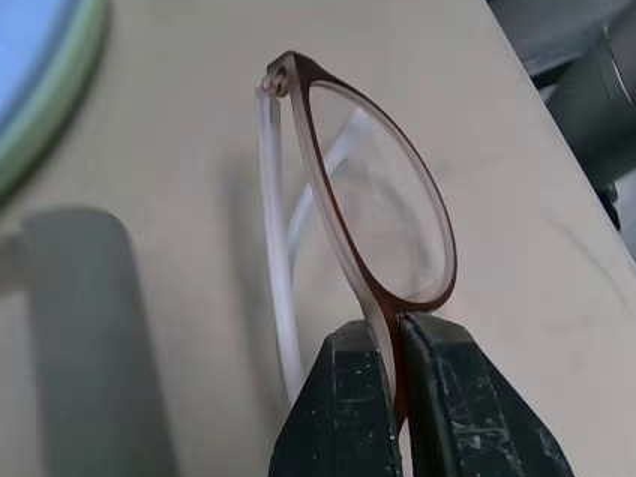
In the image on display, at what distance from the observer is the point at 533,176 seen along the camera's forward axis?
0.472 ft

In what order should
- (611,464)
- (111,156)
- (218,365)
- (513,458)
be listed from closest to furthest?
1. (513,458)
2. (611,464)
3. (218,365)
4. (111,156)

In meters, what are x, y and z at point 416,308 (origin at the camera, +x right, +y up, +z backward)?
(0.019, -0.014, -0.114)

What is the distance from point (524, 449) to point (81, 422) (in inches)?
4.56

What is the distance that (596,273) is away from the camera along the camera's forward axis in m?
0.13

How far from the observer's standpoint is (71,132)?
17.9cm

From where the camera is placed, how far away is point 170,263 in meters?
0.16

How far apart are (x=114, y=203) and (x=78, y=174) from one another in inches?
0.64

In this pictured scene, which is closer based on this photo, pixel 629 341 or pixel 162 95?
pixel 629 341

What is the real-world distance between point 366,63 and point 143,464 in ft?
0.39

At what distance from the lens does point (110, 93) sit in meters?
0.18

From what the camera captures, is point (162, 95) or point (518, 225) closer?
point (518, 225)

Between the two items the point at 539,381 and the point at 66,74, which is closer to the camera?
the point at 539,381

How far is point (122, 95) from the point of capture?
0.18 metres

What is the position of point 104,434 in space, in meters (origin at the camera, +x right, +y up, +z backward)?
(-0.052, -0.048, -0.142)

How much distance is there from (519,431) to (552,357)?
0.222 feet

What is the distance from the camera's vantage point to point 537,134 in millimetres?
147

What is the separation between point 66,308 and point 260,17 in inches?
3.95

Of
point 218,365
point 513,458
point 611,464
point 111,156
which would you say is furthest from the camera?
point 111,156

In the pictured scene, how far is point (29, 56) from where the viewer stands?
0.589ft

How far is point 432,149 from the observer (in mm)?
151

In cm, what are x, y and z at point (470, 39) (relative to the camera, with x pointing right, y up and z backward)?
(4.1, 5.3, -16.1)

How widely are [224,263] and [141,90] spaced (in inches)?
2.52
